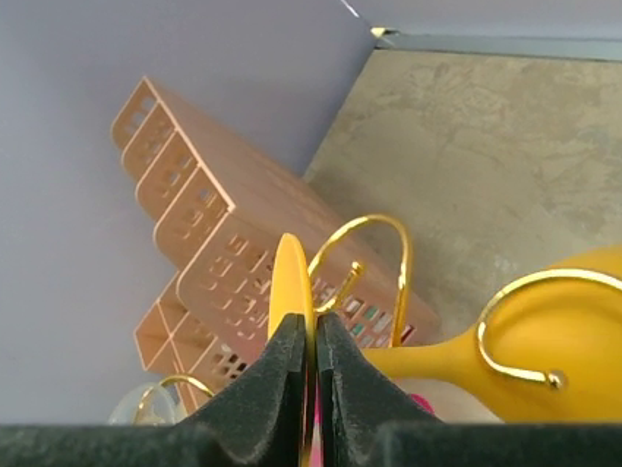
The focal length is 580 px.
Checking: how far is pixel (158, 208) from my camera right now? Looks like 55.7 centimetres.
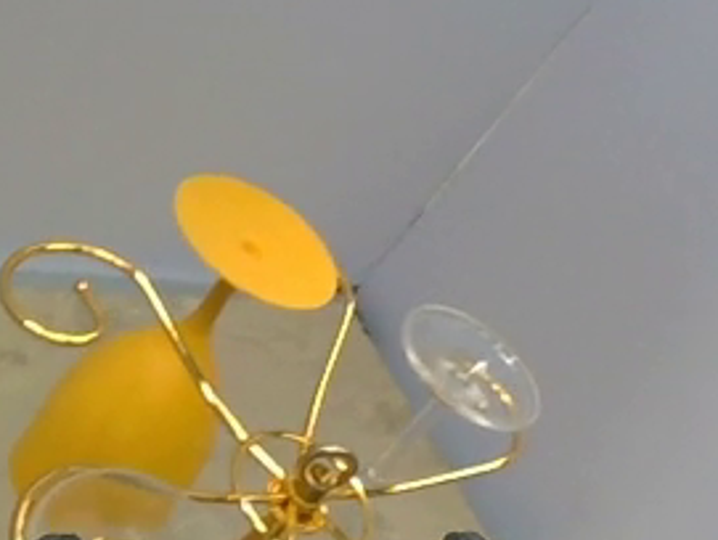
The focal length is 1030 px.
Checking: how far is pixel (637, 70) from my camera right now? Looks like 93.5 centimetres.
